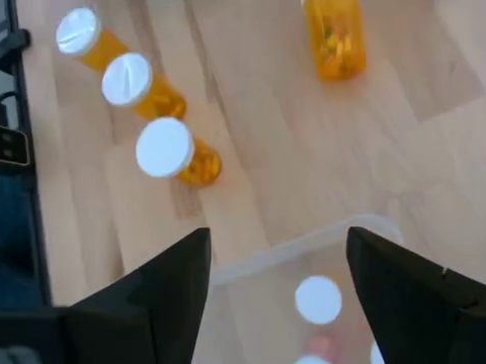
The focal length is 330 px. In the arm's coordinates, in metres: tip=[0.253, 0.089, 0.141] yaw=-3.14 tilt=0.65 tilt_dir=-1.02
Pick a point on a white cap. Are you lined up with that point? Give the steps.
White cap: pixel (165, 147)
Going straight down, the gripper lands at: (334, 243)
Gap right in the picture: about -0.106 m
Gap up in the picture: about 0.067 m
Picture right, in the arm's axes = (cos(yaw), sin(yaw)) = (cos(-3.14), sin(-3.14)) = (-1.000, -0.002)
Picture up, in the arm's axes = (-sin(yaw), cos(yaw)) = (0.002, -1.000)
Move = gap right * picture right + gap up * picture up = -0.106 * (-1.000, -0.002) + 0.067 * (0.002, -1.000) = (0.106, -0.067) m
Target = tip + move = (0.253, 0.089) + (0.106, -0.067) = (0.359, 0.022) m
Distance to move = sqrt(0.106^2 + (-0.067)^2) = 0.125 m
Lined up (within 0.02 m)? 0.125 >= 0.02, so no
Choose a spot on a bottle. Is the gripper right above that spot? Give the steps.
Bottle: pixel (333, 15)
Going straight down, the gripper lands at: (334, 243)
Gap right in the picture: about 0.011 m
Gap up in the picture: about 0.169 m
Picture right, in the arm's axes = (cos(yaw), sin(yaw)) = (cos(-3.14), sin(-3.14)) = (-1.000, -0.002)
Picture up, in the arm's axes = (-sin(yaw), cos(yaw)) = (0.002, -1.000)
Move = gap right * picture right + gap up * picture up = 0.011 * (-1.000, -0.002) + 0.169 * (0.002, -1.000) = (-0.011, -0.169) m
Target = tip + move = (0.253, 0.089) + (-0.011, -0.169) = (0.242, -0.080) m
Distance to move = sqrt((-0.011)^2 + (-0.169)^2) = 0.169 m
Lined up (within 0.02 m)? 0.169 >= 0.02, so no
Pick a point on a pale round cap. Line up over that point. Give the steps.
Pale round cap: pixel (318, 294)
Going straight down, the gripper lands at: (334, 243)
Gap right in the picture: about -0.003 m
Gap up in the picture: about -0.029 m
Picture right, in the arm's axes = (cos(yaw), sin(yaw)) = (cos(-3.14), sin(-3.14)) = (-1.000, -0.002)
Picture up, in the arm's axes = (-sin(yaw), cos(yaw)) = (0.002, -1.000)
Move = gap right * picture right + gap up * picture up = -0.003 * (-1.000, -0.002) + (-0.029) * (0.002, -1.000) = (0.003, 0.029) m
Target = tip + move = (0.253, 0.089) + (0.003, 0.029) = (0.256, 0.118) m
Distance to move = sqrt(0.003^2 + 0.029^2) = 0.029 m
Lined up to begin with (within 0.02 m)? 0.029 >= 0.02, so no
